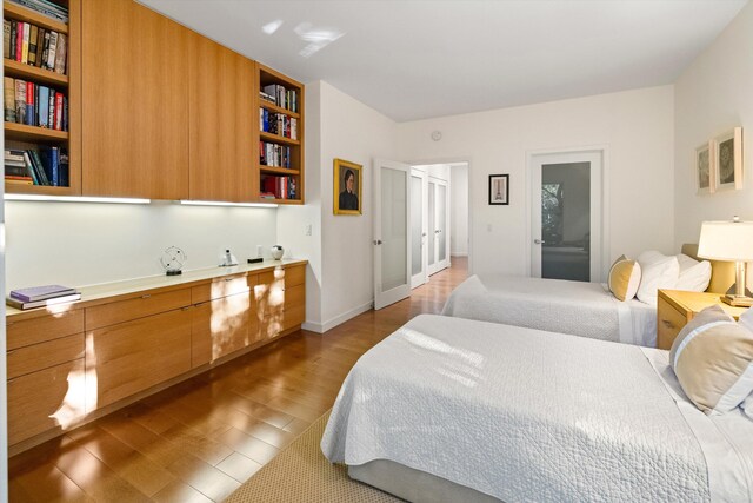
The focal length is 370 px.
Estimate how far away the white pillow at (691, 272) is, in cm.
275.0
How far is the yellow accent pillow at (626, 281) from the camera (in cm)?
312.7
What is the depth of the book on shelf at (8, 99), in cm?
208.0
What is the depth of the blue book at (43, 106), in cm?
219.7
